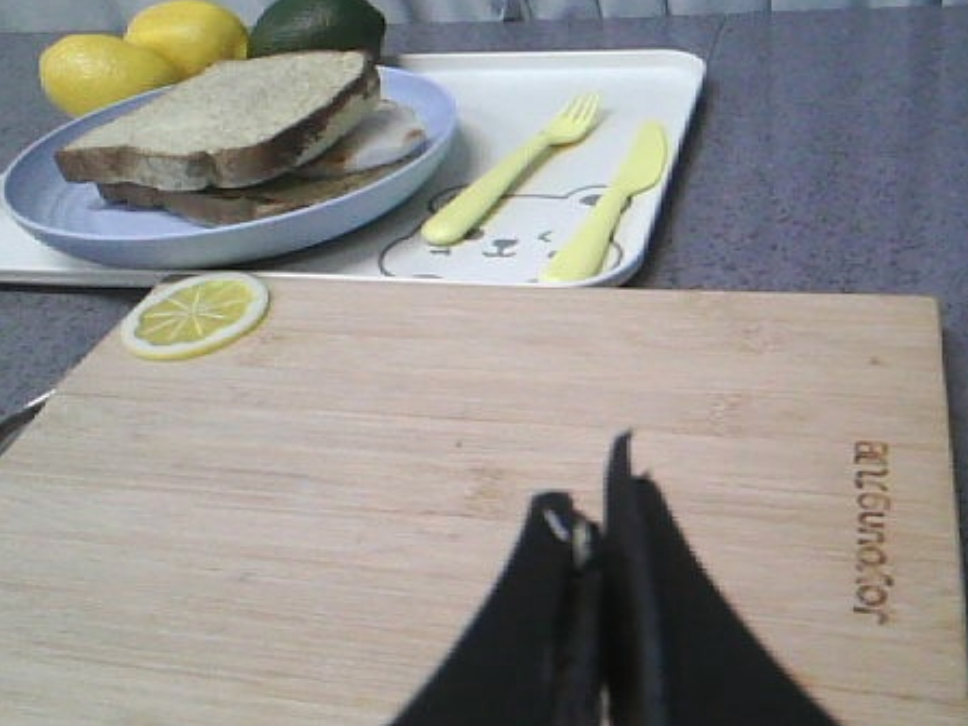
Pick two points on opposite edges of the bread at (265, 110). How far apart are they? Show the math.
Physical span: about 13.3 cm
Edge pixels: (120, 183), (369, 58)
Span in pixels = sqrt((369 - 120)^2 + (183 - 58)^2) = 279 px
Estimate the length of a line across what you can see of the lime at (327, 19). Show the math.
Physical span: about 7.4 cm
Edge pixels: (260, 18), (385, 21)
Span in pixels = sqrt((385 - 260)^2 + (21 - 18)^2) = 125 px
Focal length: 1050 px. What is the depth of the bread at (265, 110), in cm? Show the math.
Distance = focal length * physical span / span in pixels = 1050 * 13.3 / 279 = 50.1 cm
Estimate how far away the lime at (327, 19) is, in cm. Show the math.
Distance = focal length * physical span / span in pixels = 1050 * 7.4 / 125 = 62.2 cm
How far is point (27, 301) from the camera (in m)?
0.497
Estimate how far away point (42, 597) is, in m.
0.321
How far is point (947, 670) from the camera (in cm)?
26.4
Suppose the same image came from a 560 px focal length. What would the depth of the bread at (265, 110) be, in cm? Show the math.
Distance = focal length * physical span / span in pixels = 560 * 13.3 / 279 = 26.7 cm
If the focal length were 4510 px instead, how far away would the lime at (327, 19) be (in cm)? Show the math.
Distance = focal length * physical span / span in pixels = 4510 * 7.4 / 125 = 267.0 cm
